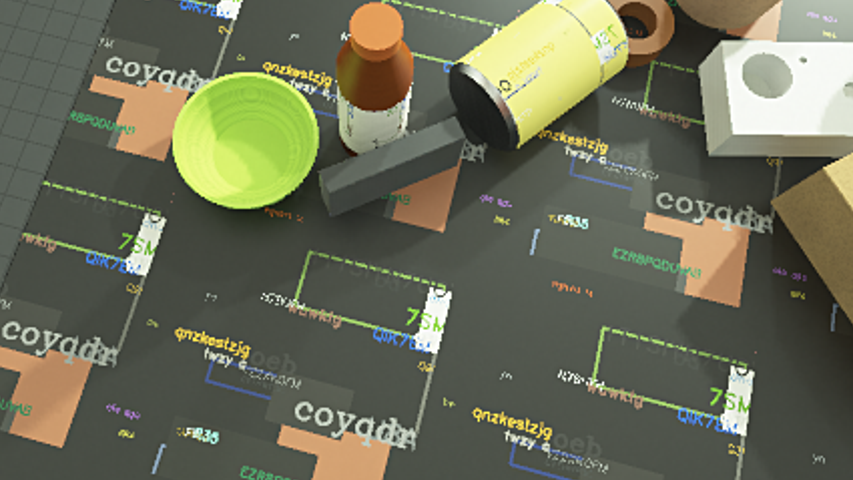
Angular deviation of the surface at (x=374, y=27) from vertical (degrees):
90 deg
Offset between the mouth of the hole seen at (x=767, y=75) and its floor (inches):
1in
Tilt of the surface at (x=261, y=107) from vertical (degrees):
46 deg
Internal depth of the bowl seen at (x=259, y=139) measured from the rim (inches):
1in
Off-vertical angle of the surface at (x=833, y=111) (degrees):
90 deg
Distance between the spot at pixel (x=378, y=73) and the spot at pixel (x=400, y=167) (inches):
3in
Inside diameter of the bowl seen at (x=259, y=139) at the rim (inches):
4in
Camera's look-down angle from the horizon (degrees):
74 deg
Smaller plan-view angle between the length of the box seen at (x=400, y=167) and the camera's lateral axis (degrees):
25 deg
